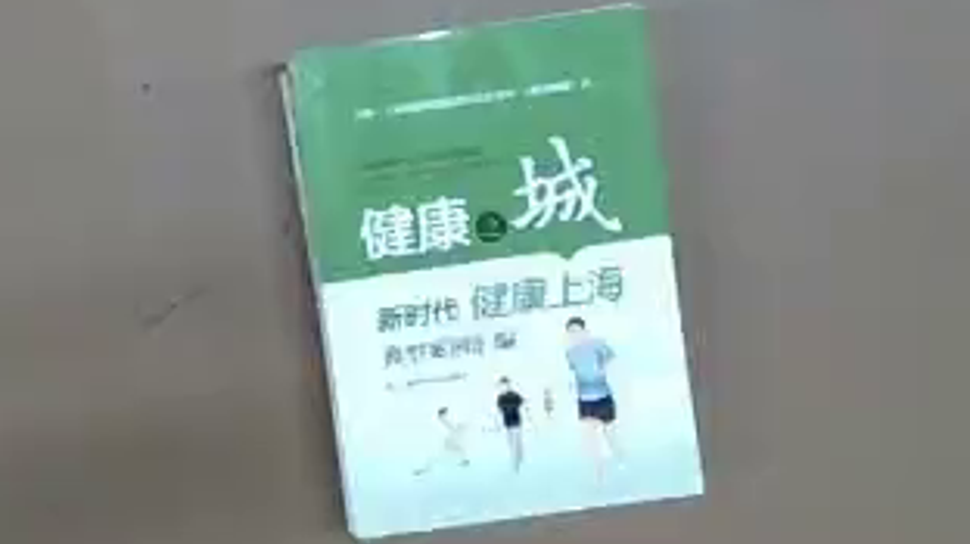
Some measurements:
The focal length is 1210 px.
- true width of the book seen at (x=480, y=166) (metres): 0.174
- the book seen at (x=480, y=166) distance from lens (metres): 0.583
